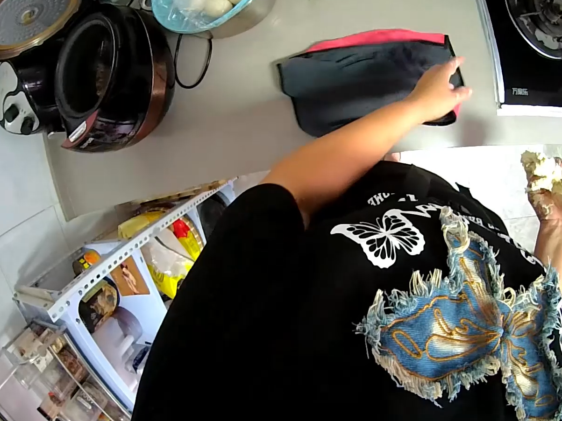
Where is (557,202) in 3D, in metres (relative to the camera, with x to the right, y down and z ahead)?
(0.417, -0.022, 0.284)

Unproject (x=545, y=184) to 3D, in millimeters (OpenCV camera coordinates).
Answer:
(404, -51, 303)

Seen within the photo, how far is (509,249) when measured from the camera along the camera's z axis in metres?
0.185

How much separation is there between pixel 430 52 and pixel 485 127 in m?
0.205

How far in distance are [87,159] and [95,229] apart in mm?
336

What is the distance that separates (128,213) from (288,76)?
0.876 m

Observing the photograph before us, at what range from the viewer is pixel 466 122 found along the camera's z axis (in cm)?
49.4

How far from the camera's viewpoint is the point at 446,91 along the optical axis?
33.7cm

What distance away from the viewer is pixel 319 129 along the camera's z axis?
0.573m

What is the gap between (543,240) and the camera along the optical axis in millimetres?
293

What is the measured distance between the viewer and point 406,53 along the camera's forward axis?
479 mm

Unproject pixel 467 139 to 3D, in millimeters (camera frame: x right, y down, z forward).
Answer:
(403, -166, 521)

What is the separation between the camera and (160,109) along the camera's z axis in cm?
56.4

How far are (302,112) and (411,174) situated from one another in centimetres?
31.2

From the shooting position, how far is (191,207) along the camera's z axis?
3.550ft

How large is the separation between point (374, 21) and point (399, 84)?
16.8 centimetres

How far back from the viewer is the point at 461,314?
5.73 inches
